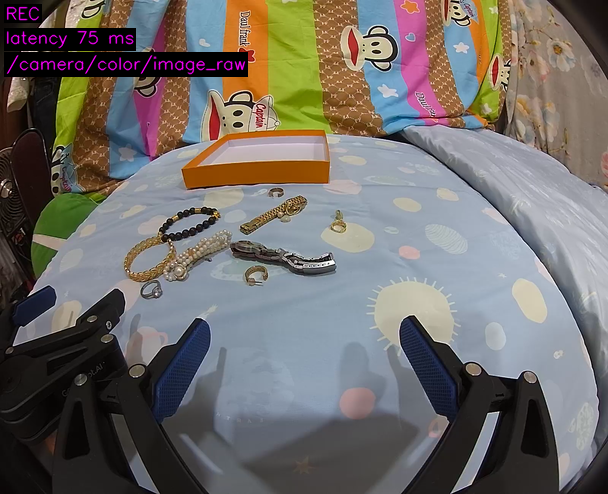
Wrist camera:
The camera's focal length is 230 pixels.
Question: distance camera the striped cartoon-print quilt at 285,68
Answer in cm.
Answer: 51.6cm

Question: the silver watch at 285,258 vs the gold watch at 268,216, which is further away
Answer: the gold watch

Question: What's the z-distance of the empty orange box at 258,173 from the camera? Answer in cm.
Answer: 29.2cm

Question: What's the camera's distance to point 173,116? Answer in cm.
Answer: 53.8cm

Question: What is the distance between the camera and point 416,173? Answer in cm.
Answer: 34.3cm

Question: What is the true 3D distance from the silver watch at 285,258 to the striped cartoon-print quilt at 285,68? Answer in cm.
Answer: 63.2cm

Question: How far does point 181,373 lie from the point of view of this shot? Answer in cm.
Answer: 7.4cm

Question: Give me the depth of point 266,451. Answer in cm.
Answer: 9.0cm

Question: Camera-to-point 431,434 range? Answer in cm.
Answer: 8.9cm

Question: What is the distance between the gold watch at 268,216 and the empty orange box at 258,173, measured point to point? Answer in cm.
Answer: 9.0cm

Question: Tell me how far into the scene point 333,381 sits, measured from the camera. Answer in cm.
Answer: 12.1cm

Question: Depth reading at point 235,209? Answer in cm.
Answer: 25.6cm

